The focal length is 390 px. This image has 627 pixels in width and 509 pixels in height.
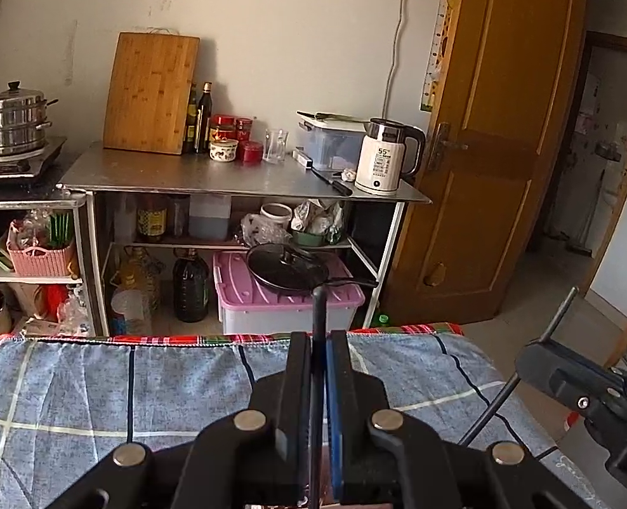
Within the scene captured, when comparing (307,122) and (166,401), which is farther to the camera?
(307,122)

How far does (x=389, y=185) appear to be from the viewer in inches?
49.42

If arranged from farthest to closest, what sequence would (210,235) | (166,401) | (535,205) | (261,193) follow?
1. (535,205)
2. (210,235)
3. (261,193)
4. (166,401)

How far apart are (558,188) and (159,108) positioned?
325.1cm

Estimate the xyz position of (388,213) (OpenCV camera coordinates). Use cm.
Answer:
(27.2, -14.8, 140.6)

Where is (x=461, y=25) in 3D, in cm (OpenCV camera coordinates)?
(52.5, -80.8, 114.4)

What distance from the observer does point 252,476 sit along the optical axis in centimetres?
7.1

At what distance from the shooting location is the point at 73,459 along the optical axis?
0.325 metres

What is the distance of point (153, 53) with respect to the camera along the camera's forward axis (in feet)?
3.848

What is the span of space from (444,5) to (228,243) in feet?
4.634

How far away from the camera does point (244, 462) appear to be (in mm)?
74

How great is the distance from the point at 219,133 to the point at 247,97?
0.188m

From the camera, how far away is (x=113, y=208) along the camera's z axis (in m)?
1.275

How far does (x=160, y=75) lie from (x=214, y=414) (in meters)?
1.208

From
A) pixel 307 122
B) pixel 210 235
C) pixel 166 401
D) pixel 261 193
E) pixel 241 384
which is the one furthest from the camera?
pixel 210 235

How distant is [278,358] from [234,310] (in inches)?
30.45

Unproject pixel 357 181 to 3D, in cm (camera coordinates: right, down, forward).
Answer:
(14.7, -24.4, 128.7)

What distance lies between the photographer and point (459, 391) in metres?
0.539

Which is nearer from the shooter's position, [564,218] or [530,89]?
[530,89]

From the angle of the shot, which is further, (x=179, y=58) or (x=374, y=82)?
(x=374, y=82)

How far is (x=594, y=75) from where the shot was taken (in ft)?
8.186

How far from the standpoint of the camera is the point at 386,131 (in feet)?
3.882

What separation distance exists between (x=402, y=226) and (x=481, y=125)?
0.518 metres
